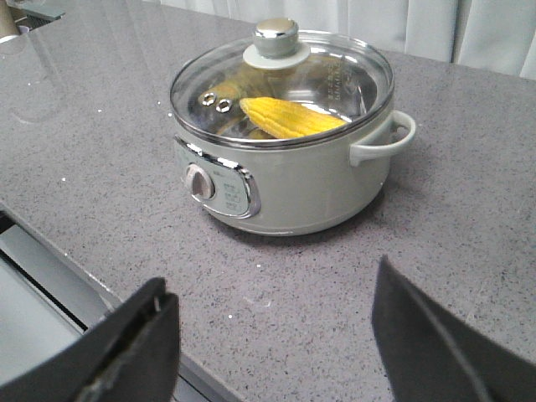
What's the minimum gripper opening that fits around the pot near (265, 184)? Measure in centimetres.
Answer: approximately 23.7cm
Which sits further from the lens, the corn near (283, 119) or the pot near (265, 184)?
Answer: the corn
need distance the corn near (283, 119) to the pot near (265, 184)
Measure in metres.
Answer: approximately 0.125m
